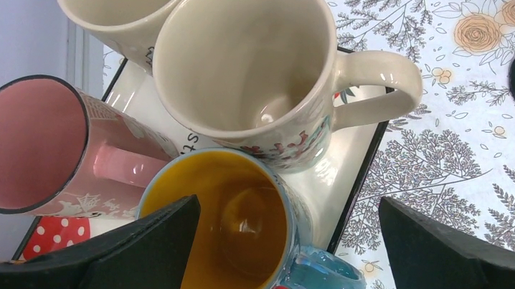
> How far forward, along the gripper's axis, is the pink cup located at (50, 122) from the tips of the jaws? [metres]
0.077 m or so.
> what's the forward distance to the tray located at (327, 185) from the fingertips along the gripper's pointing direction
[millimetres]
That'd be 75 mm.
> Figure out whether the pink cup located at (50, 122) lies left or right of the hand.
Left for the pink cup located at (50, 122).
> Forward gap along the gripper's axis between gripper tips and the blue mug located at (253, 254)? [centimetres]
Roughly 2.5 cm ahead of the tips.
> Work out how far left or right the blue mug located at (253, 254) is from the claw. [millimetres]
29 mm to the left, roughly.
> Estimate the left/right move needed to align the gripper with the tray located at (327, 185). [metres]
Something like 0.032 m to the right.
